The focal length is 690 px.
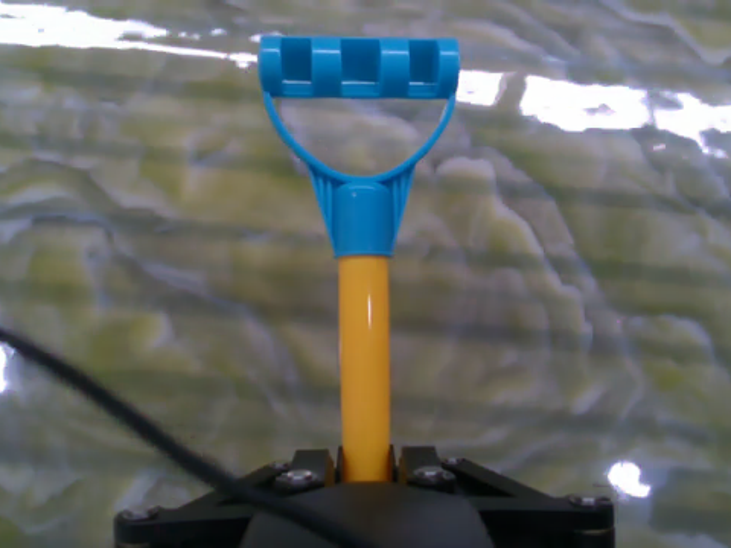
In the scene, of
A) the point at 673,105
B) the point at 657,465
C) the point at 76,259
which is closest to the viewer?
the point at 657,465

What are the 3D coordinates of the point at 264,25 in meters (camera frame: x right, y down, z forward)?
(-0.058, -0.142, 0.394)

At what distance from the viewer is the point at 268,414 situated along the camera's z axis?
1.120 ft

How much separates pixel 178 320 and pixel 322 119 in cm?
13.3

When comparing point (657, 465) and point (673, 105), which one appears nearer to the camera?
point (657, 465)

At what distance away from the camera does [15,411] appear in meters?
0.340

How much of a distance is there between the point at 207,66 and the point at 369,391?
0.285 metres

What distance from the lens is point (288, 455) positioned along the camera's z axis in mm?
337

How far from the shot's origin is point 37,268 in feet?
1.174

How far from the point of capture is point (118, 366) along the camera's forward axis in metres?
0.346

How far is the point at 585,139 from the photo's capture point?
0.379 meters

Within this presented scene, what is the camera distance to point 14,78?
0.384m

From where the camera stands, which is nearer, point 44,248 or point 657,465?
point 657,465

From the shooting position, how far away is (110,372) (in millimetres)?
346

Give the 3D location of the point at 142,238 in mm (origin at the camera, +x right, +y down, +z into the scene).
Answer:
(-117, -19, 362)

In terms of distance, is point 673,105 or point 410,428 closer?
point 410,428

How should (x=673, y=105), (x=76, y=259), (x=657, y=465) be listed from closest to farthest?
(x=657, y=465) → (x=76, y=259) → (x=673, y=105)

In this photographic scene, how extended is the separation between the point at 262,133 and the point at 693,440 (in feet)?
0.896

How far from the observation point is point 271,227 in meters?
0.365

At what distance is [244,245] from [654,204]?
22.1cm

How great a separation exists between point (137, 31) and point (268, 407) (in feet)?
0.736

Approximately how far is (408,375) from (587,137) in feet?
0.541

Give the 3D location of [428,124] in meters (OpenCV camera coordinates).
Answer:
(0.035, -0.083, 0.381)
